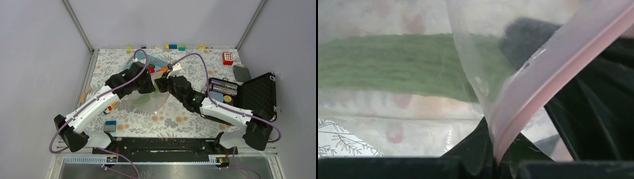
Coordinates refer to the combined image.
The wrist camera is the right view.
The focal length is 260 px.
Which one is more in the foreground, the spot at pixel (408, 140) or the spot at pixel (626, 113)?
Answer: The spot at pixel (626, 113).
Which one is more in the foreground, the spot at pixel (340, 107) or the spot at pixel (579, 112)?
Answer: The spot at pixel (579, 112).
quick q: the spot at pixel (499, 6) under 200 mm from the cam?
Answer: No.
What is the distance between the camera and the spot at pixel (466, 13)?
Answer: 362 mm.
